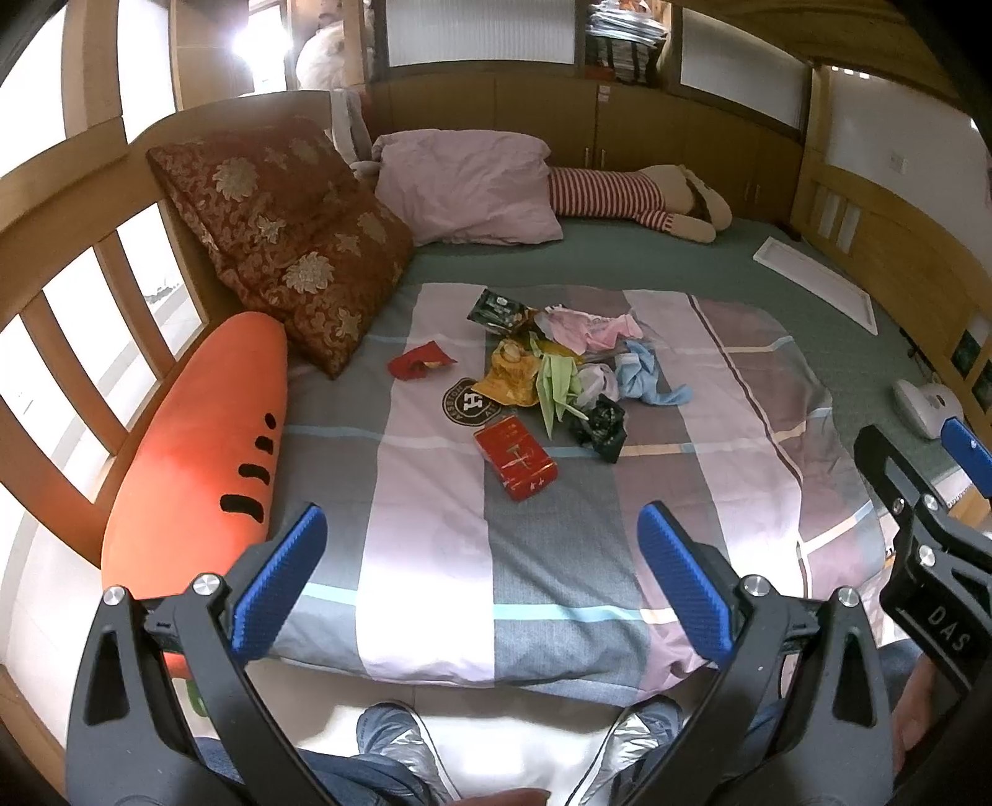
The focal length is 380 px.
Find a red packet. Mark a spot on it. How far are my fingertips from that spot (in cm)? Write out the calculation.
Where the fingertips would meet: at (480, 499), depth ≈ 13.1 cm
Red packet: at (411, 365), depth ≈ 51.4 cm
Forward = object depth - fingertip depth = 51.4 - 13.1 = 38.3 cm
Right of the fingertips ≈ -9.4 cm
Down from the fingertips ≈ -8.1 cm
Distance = √(forward² + right² + down²) = √(38.3² + (-9.4)² + (-8.1)²) = 40.3 cm
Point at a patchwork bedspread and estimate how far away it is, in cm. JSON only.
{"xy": [439, 580], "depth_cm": 33.5}
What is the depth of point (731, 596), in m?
0.065
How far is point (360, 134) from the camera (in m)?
0.955
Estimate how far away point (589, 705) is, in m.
0.489
